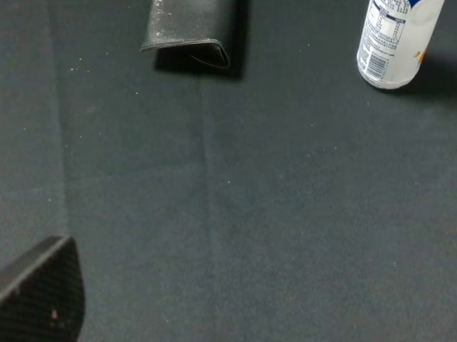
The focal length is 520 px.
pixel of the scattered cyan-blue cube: Not in the image
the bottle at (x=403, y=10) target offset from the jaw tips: Right 3 inches, then up 1 inch, then forward 10 inches
